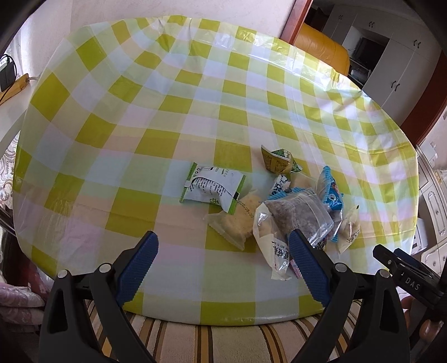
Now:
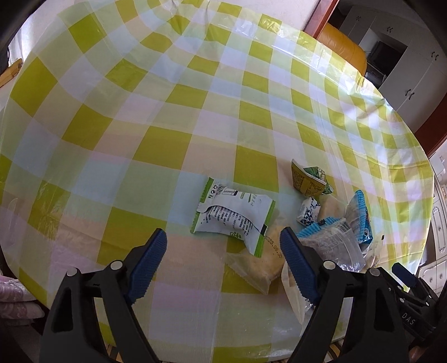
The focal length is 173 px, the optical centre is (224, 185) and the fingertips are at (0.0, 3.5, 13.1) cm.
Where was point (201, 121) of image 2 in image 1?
[187, 122]
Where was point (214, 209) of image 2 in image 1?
[196, 180]
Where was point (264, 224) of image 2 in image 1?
[237, 192]
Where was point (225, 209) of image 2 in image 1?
[204, 179]
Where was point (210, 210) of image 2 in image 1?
[193, 181]
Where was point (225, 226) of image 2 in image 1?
[205, 194]
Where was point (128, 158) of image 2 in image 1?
[131, 152]
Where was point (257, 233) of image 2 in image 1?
[230, 197]
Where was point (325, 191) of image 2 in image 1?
[293, 169]
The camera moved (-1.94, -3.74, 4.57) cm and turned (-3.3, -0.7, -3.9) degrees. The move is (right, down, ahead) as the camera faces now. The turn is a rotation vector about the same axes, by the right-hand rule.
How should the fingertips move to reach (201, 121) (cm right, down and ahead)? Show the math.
Same point in image 1: (187, 122)
Lens distortion: too large to triangulate
Depth ≈ 21.9 cm
Right of the camera ≈ -3.1 cm
Down from the camera ≈ -8.7 cm
Offset = (right, down, depth) - fingertips = (-3.1, -8.7, 21.9) - (0.0, 3.5, 13.1) = (-3.1, -12.2, 8.8) cm
Would the fingertips close on that exact spot? no
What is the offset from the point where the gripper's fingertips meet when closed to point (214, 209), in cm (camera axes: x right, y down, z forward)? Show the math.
Same point in image 1: (196, 180)
Lens distortion: small
With the camera's turn undone = (196, 180) rotated by (3.3, 0.7, 3.9) degrees = (199, 168)
Parallax in y = 168 - 209 = -41 px
Pixels from centre = 168 - 185 = -17 px
Depth = (focal length · move down - pixels from centre · move ahead) / parallax = (173 · (-3.74) - (-17) · 4.57) / (-41) = (-647.02 - (-77.69)) / (-41) = -569.33 / (-41) = 13.9 cm
Right of the camera = (x - centre x) · depth / focal length = (214 - 224) · 13.9 / 173 = -0.8 cm
Down from the camera = (y - centre y) · depth / focal length = (209 - 185) · 13.9 / 173 = 1.9 cm
Offset = (right, down, depth) - fingertips = (-0.8, 1.9, 13.9) - (0.0, 3.5, 13.1) = (-0.8, -1.6, 0.8) cm
Would the fingertips close on that exact spot? maybe
